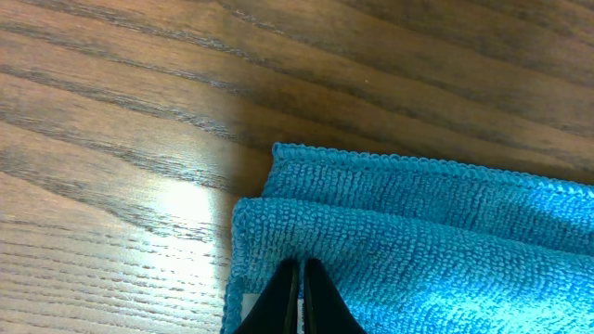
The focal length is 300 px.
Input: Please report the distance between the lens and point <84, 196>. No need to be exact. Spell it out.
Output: ninety millimetres
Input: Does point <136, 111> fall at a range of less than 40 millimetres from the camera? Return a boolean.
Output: false
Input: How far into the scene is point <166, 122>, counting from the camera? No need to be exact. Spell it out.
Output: eighty-five millimetres
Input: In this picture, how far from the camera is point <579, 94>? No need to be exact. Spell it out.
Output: eighty-eight millimetres
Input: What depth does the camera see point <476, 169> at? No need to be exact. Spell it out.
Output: ninety millimetres
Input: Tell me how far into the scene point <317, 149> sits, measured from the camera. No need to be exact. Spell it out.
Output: eighty-seven millimetres
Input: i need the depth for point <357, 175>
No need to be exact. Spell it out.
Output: eighty-eight millimetres
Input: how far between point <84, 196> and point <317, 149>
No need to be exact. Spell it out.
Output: seventy-one millimetres
